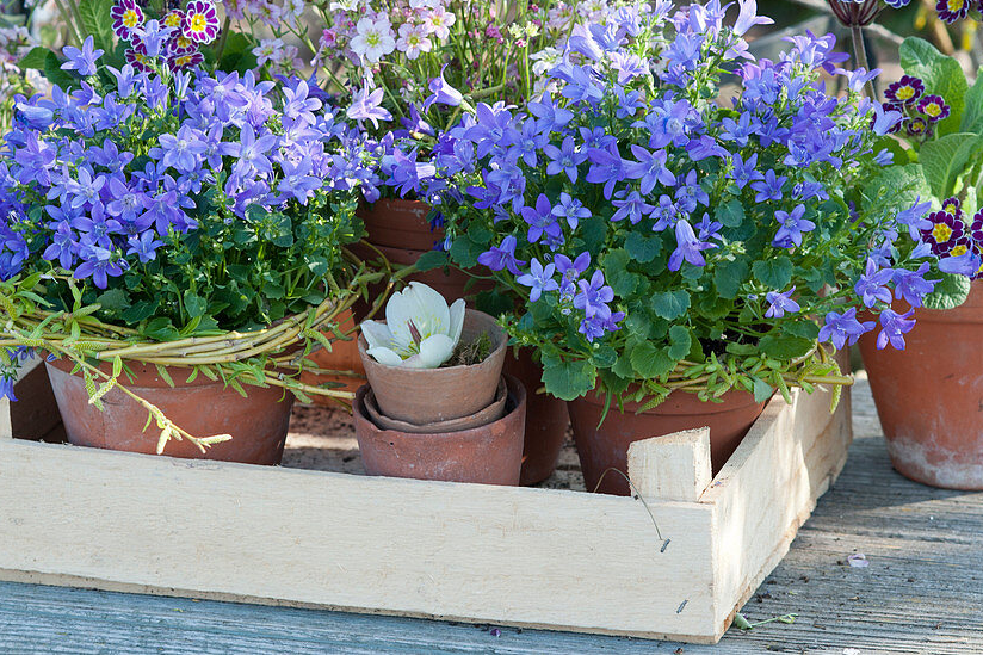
the stacked terracotta pot at <444, 415> broader than 7 cm
(yes/no)
=> yes
Need depth of the stacked terracotta pot at <444, 415> from the camera.
=> 93.7 cm
Roughly how far is the small terracotta pot at <180, 407> from the wooden crate at <387, 525> in the actual scene?
=> 11.8 cm
How far away from the viewer does the wooden crate at <387, 525> sit?
=> 93.0 cm
